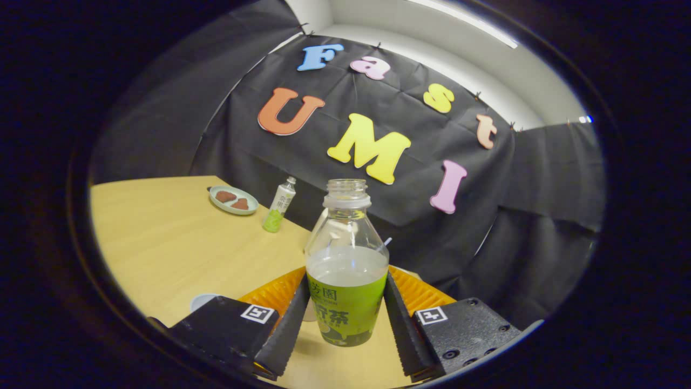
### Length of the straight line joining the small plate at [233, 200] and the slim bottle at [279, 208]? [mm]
223 millimeters.

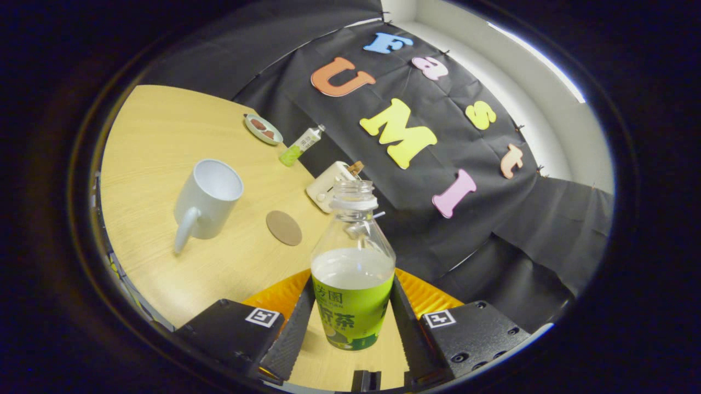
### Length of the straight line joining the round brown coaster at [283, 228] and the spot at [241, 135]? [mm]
427 millimeters.

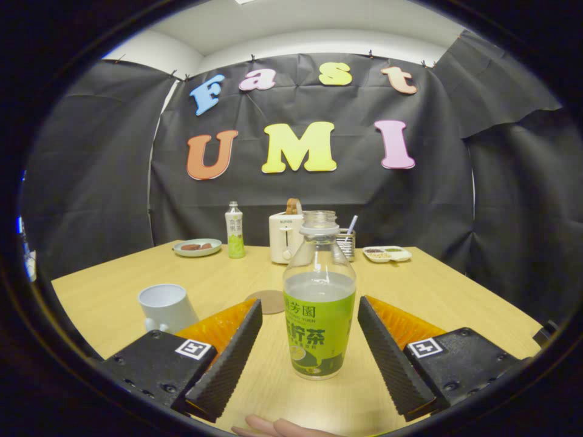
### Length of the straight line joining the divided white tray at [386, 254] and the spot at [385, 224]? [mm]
257 millimeters.

